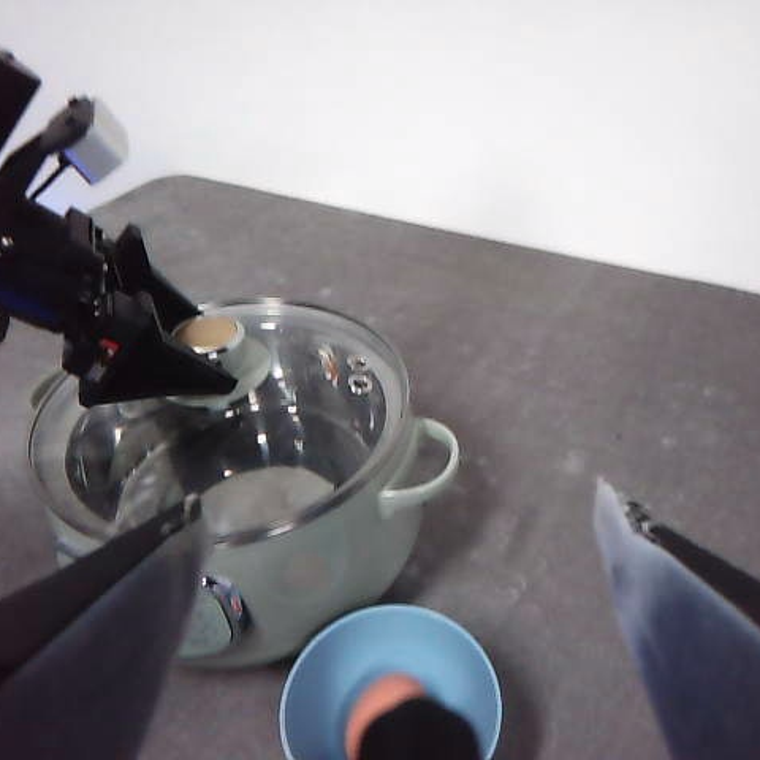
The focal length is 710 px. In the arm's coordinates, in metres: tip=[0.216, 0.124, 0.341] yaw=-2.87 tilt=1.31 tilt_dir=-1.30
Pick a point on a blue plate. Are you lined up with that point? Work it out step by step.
Blue plate: at (323, 697)
Spot straight below the gripper: below the picture
Gap right in the picture ≈ -0.045 m
Gap up in the picture ≈ 0.136 m
Picture right, in the arm's axes = (cos(yaw), sin(yaw)) = (cos(-2.87), sin(-2.87)) = (-0.963, -0.268)
Picture up, in the arm's axes = (-sin(yaw), cos(yaw)) = (0.268, -0.963)
Move = gap right * picture right + gap up * picture up = -0.045 * (-0.963, -0.268) + 0.136 * (0.268, -0.963) = (0.080, -0.119) m
New position = tip + move = (0.216, 0.124) + (0.080, -0.119) = (0.296, 0.005) m
Length of the move = sqrt(0.080^2 + (-0.119)^2) = 0.143 m
Lined up (within 0.02 m)? 0.143 >= 0.02, so no
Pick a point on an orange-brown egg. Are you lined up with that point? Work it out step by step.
Orange-brown egg: at (380, 697)
Spot straight below the gripper: below the picture
Gap right in the picture ≈ -0.012 m
Gap up in the picture ≈ 0.132 m
Picture right, in the arm's axes = (cos(yaw), sin(yaw)) = (cos(-2.87), sin(-2.87)) = (-0.963, -0.268)
Picture up, in the arm's axes = (-sin(yaw), cos(yaw)) = (0.268, -0.963)
Move = gap right * picture right + gap up * picture up = -0.012 * (-0.963, -0.268) + 0.132 * (0.268, -0.963) = (0.047, -0.124) m
New position = tip + move = (0.216, 0.124) + (0.047, -0.124) = (0.263, 0.000) m
Length of the move = sqrt(0.047^2 + (-0.124)^2) = 0.133 m
Lined up (within 0.02 m)? 0.133 >= 0.02, so no
